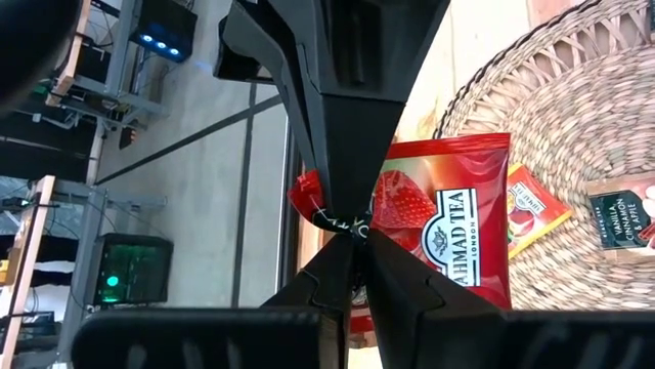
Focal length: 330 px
How far off is the red tea sachet at pixel (449,221) from whoever took this picture? Use inches.
Around 4.1 inches
For the surface at (360,285) and the surface at (151,285), whose distance to the camera is larger?
The surface at (151,285)
Give the depth of the surface at (29,299) relative to the camera. Use inches.
Around 88.5 inches
What distance is the surface at (338,267) from the camera at? Use inches.
Around 3.0 inches
Taking the surface at (425,191) as the closer one, how much farther is the surface at (159,249)? Use inches.
Around 96.6 inches
i need the depth for the surface at (640,239)
Use inches.
Around 9.3 inches
